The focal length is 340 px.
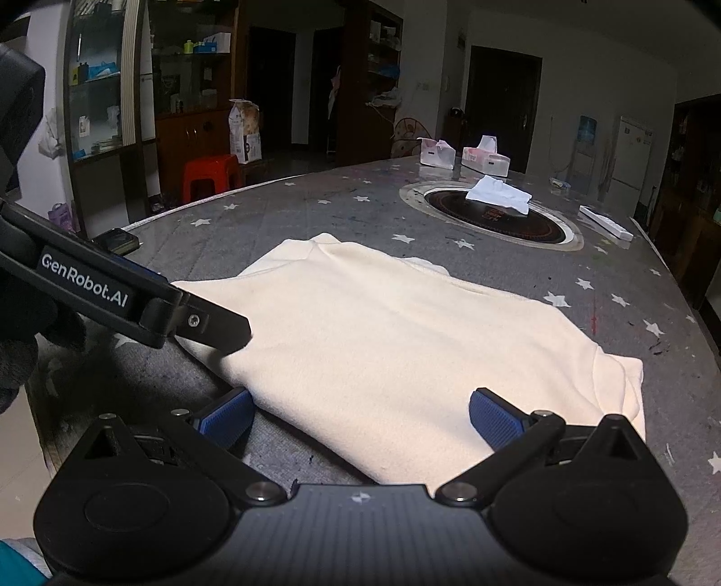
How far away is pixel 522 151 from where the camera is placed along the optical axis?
12.864ft

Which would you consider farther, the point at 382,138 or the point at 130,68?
the point at 382,138

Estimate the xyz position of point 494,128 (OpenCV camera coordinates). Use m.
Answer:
(1.896, -2.605, 3.957)

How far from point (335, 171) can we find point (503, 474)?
25.34 inches

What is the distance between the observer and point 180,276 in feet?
0.831

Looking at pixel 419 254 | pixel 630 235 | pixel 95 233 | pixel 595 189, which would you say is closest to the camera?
pixel 419 254

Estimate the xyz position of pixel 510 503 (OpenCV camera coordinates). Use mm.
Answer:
(27, 34, 48)

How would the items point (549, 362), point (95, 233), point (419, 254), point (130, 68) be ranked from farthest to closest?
point (95, 233), point (130, 68), point (419, 254), point (549, 362)

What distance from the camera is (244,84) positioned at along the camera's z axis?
6.611 ft

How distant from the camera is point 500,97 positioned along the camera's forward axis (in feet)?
12.141

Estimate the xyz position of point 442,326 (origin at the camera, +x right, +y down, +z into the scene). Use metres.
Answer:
(0.048, 0.008, 0.189)

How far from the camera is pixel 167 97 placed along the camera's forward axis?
162.5 cm

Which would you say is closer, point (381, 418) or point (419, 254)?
point (381, 418)

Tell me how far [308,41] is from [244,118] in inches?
129.65

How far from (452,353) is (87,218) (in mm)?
1944

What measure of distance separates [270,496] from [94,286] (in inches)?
3.38

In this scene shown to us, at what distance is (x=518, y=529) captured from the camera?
4.2 cm

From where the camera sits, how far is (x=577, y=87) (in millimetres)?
3020

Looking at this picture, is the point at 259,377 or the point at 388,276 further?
the point at 388,276

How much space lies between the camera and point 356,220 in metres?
0.382

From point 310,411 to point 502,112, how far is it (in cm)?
507.1

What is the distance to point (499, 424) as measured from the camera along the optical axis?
0.345 feet

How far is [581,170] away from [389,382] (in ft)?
16.060
